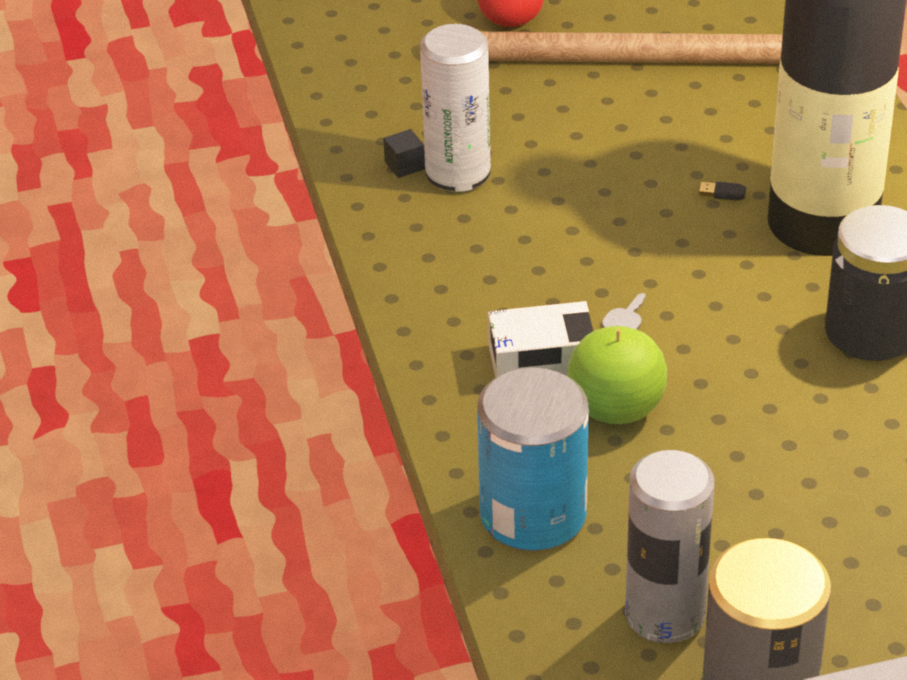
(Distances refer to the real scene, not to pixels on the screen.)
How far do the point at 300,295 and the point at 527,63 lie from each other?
1.09m

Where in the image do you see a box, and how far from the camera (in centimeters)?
(537, 336), 171.4 centimeters

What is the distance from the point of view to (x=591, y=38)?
201.0 cm

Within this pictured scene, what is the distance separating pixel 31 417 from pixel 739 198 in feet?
4.25

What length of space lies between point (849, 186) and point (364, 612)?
1053 mm

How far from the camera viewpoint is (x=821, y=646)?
1450 mm

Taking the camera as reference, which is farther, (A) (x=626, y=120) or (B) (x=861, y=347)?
(A) (x=626, y=120)

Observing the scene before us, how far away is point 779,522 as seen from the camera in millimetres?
1616

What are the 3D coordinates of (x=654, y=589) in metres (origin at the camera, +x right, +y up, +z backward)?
(0.129, -0.160, -1.501)

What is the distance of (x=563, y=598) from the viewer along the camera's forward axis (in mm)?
1570

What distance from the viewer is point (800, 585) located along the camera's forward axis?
1427 mm

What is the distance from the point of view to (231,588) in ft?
8.81

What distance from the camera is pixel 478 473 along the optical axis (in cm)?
166.0

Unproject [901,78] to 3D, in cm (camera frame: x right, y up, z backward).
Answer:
(64.9, 37.8, -338.6)

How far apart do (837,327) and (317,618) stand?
1.07 meters

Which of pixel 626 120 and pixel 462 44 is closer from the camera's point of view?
pixel 462 44

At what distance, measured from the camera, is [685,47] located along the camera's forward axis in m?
2.00

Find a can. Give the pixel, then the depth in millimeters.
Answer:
[766,613], 1411 millimeters

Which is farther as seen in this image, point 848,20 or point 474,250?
point 474,250
